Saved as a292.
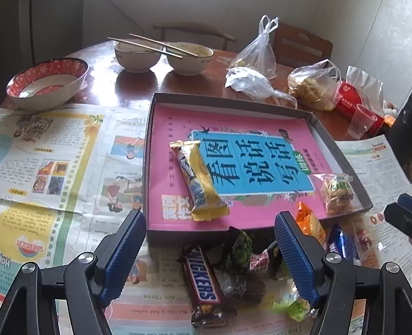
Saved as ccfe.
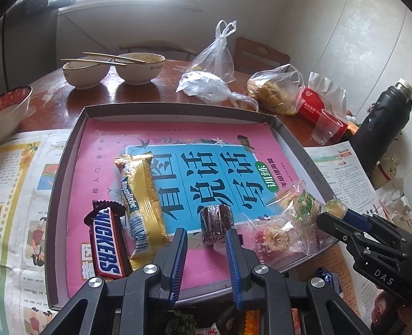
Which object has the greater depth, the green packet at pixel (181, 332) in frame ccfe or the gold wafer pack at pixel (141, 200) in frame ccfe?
the gold wafer pack

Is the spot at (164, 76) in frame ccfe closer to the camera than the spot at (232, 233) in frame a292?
no

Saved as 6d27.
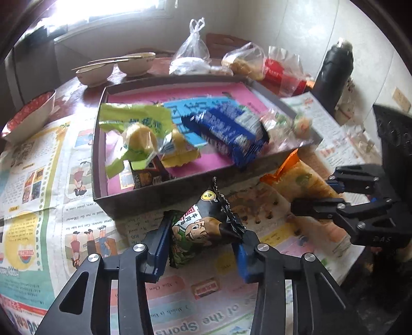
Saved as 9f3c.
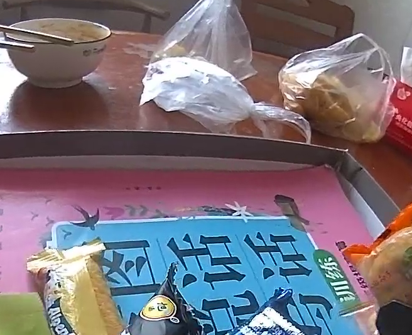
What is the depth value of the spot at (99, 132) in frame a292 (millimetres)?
292mm

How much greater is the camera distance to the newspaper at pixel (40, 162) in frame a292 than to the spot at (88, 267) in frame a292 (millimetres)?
160mm

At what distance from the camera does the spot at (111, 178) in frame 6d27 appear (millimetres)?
137mm

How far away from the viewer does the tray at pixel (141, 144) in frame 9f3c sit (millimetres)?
263mm

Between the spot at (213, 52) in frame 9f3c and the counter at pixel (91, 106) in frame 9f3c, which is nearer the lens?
the counter at pixel (91, 106) in frame 9f3c

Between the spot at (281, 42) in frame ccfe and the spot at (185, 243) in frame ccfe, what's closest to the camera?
the spot at (185, 243) in frame ccfe

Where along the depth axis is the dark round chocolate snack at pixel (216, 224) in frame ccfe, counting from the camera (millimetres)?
140mm

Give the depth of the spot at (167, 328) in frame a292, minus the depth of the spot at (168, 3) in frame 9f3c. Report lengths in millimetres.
-1078mm

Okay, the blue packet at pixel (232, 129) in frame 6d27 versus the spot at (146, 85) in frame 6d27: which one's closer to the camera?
the blue packet at pixel (232, 129) in frame 6d27

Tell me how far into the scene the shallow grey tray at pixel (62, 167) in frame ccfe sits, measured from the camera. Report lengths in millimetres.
133mm

